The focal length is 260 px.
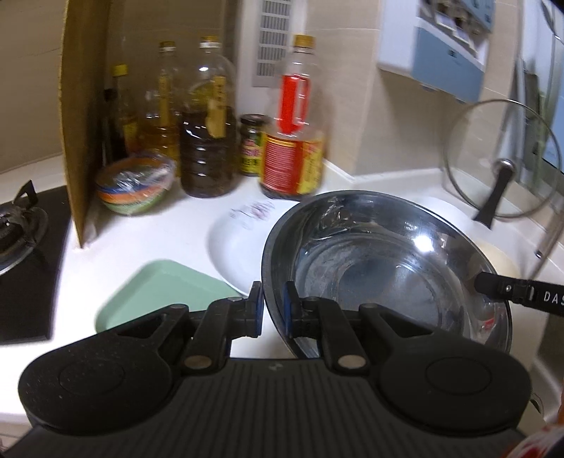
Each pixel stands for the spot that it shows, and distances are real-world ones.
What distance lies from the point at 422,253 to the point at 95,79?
604 mm

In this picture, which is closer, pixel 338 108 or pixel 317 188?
pixel 338 108

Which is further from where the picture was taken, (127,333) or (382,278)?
(382,278)

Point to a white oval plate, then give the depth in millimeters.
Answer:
[232,254], 352 millimeters

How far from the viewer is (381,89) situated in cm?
38.5

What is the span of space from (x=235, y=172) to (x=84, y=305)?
36.3cm

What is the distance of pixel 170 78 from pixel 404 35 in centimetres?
42.1

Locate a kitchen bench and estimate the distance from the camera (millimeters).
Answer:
[158,242], 369 millimeters

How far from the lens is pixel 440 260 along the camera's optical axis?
205 mm

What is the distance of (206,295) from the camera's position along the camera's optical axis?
0.29 meters

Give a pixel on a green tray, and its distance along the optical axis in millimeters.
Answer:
(158, 296), 285 millimeters

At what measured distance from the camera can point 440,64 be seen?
0.31 meters

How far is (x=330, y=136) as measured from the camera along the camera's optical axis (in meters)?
0.50

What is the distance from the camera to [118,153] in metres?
0.48

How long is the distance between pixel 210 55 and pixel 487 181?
0.79 meters

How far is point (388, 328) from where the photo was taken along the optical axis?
0.07 meters

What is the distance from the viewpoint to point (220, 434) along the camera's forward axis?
0.04 m

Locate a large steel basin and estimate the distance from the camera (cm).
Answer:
(381, 267), 20.9 cm

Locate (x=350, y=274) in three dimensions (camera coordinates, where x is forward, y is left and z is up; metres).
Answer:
(0.201, -0.061, -0.043)

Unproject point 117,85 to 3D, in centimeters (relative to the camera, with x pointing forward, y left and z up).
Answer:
(40.8, 31.6, 27.5)

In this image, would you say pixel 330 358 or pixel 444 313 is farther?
pixel 444 313
